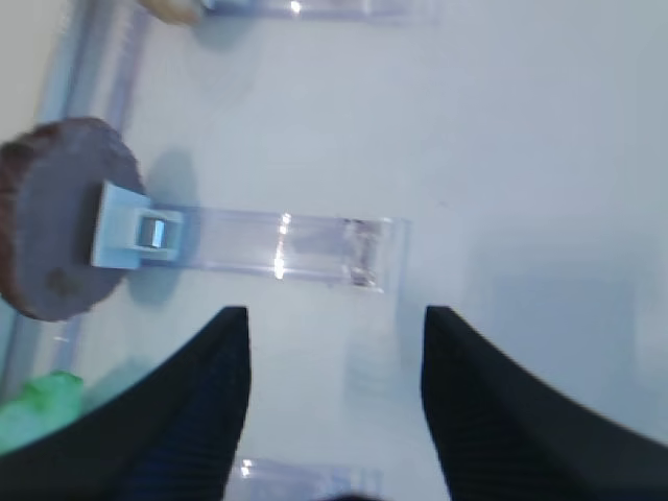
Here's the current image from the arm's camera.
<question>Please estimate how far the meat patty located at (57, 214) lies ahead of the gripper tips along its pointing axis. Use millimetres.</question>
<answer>87</answer>
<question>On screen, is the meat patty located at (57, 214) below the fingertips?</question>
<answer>no</answer>
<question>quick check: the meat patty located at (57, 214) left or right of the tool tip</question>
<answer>left</answer>
